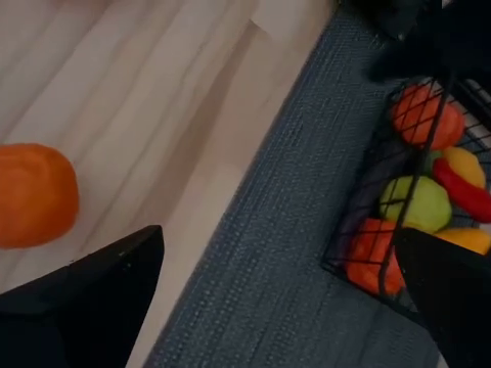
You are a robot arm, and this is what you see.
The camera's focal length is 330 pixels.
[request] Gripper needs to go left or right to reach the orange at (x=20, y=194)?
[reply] left
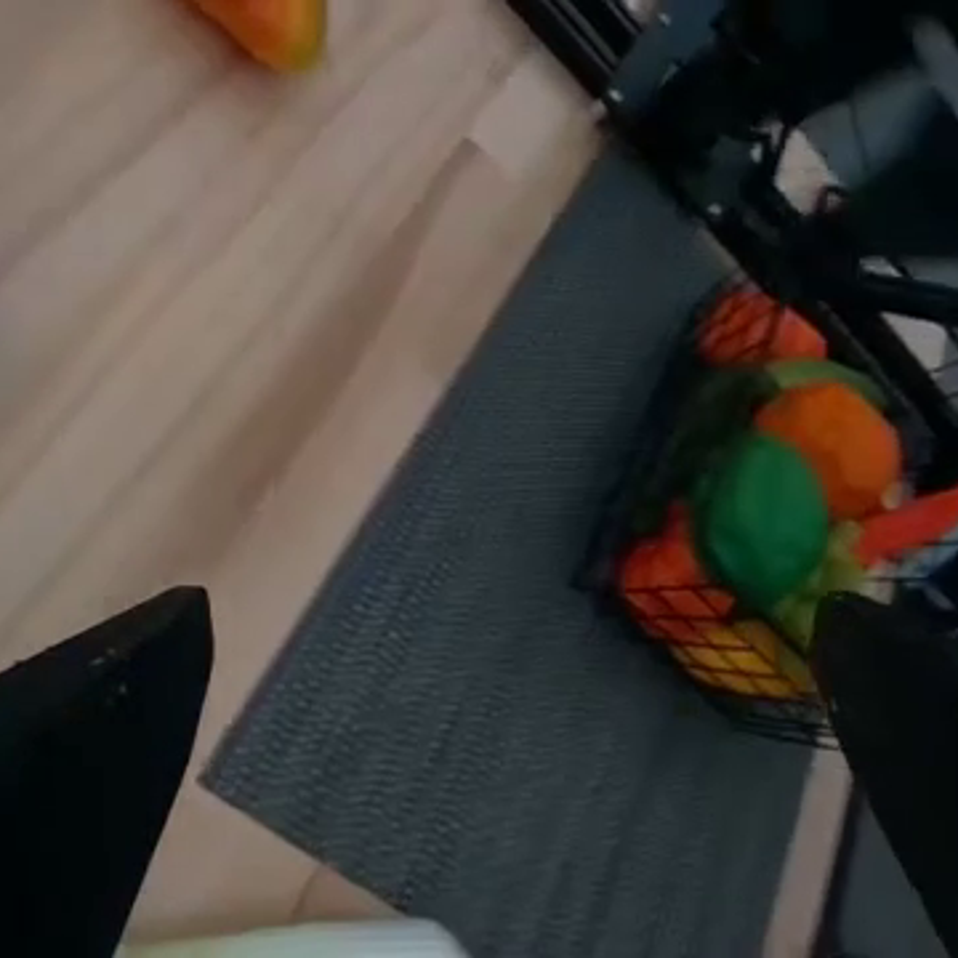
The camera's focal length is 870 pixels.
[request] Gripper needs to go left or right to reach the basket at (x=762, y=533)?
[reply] right
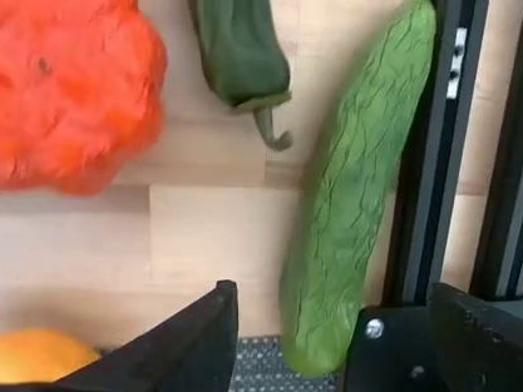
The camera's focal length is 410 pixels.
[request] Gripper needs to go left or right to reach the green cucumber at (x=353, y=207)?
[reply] right
